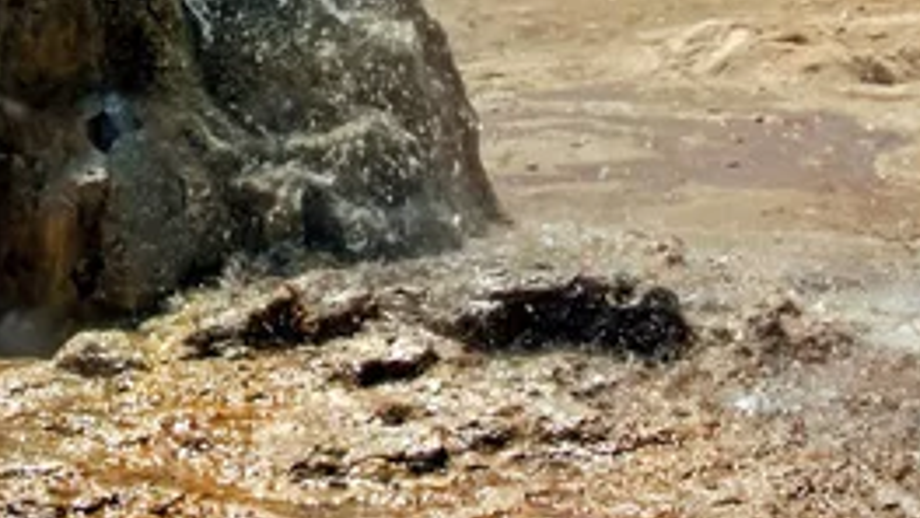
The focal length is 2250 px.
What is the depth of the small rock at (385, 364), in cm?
480.5
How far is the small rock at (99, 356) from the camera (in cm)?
491.0
